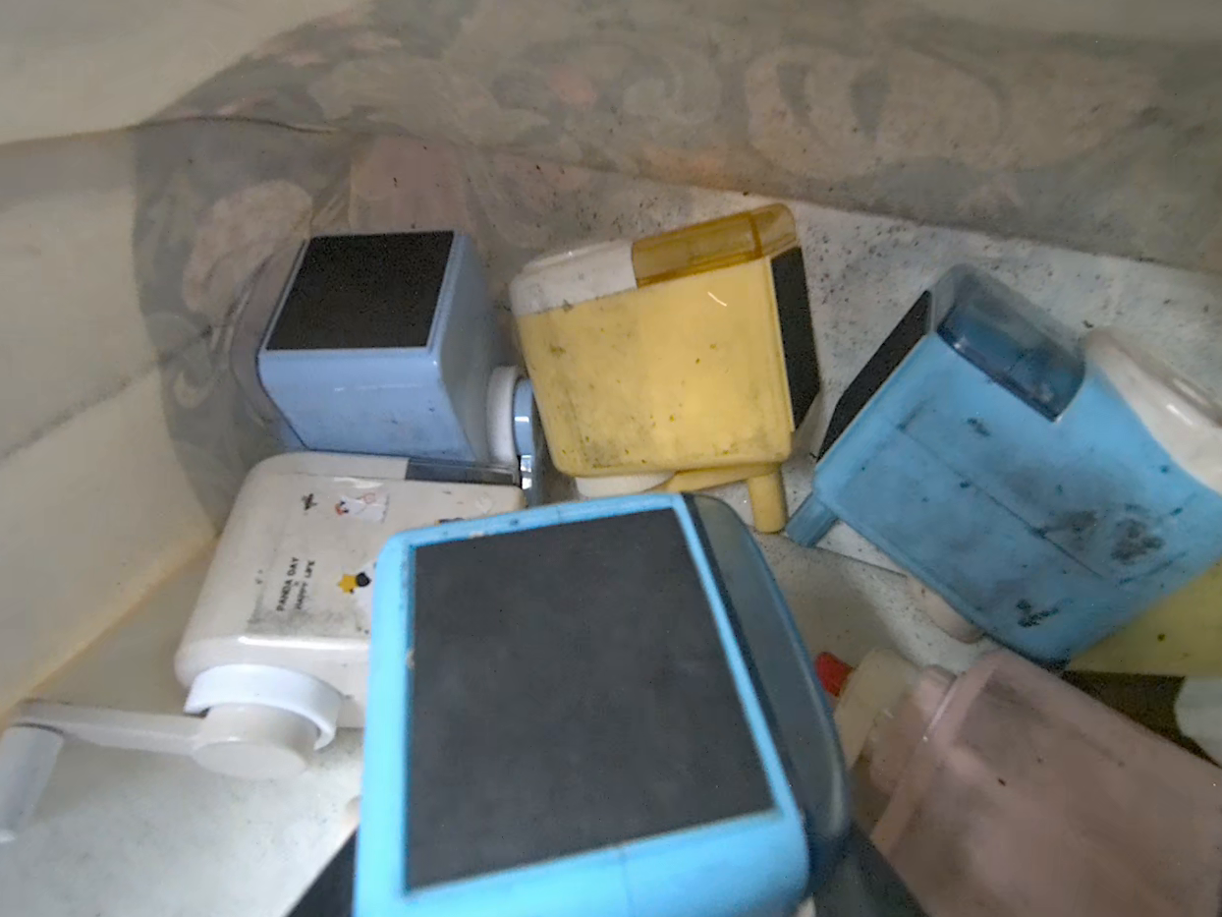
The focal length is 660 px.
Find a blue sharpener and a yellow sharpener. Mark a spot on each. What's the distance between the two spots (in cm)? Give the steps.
Blue sharpener: pixel (601, 836), depth ≈ 6.8 cm
Yellow sharpener: pixel (666, 329), depth ≈ 17.2 cm
Offset in the image plane ≈ 7.3 cm
Depth offset = 17.2 - 6.8 = 10.4 cm
Total distance = √(offset in the image plane² + depth offset²) = √(7.3² + 10.4²) = 12.7 cm
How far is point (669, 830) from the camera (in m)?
0.069
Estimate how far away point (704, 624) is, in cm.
8.3
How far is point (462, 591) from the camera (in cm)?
8.5
